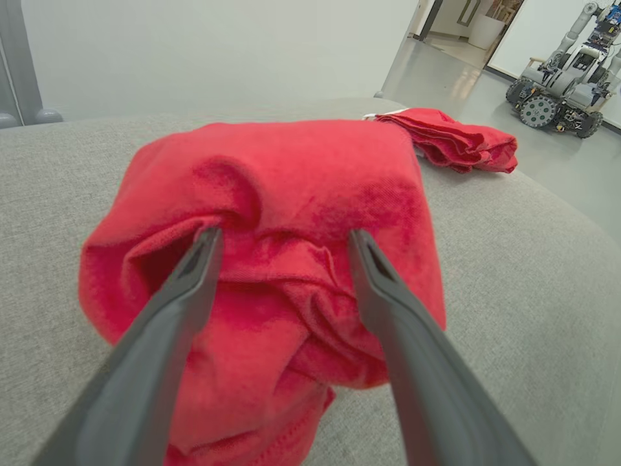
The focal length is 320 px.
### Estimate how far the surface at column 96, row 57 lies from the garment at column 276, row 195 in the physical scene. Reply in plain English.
The straight-line distance between the garment at column 276, row 195 and the surface at column 96, row 57 is 60.0 cm.

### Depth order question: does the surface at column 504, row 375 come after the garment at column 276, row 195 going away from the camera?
yes

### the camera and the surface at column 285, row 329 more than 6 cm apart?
yes

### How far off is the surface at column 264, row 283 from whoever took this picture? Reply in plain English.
From where the picture was taken, the surface at column 264, row 283 is about 10.4 cm away.

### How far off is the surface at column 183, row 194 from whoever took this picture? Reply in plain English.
From where the picture was taken, the surface at column 183, row 194 is about 9.7 cm away.

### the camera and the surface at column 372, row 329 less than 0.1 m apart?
yes

